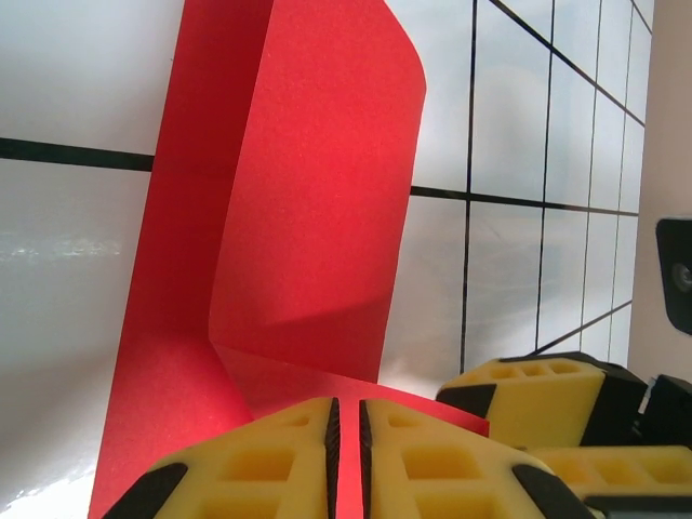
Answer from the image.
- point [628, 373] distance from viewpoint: 0.162 meters
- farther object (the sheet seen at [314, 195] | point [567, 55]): point [567, 55]
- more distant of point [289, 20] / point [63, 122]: point [289, 20]
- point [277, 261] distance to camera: 0.128 meters
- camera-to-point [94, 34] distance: 0.092 meters
